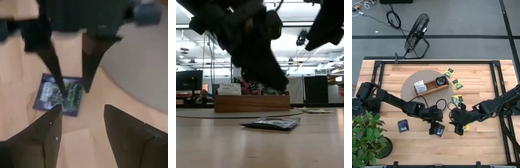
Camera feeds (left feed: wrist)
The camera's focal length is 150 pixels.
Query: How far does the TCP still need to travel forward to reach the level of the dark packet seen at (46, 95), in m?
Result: 0.138
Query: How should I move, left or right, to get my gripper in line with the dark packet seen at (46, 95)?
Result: left
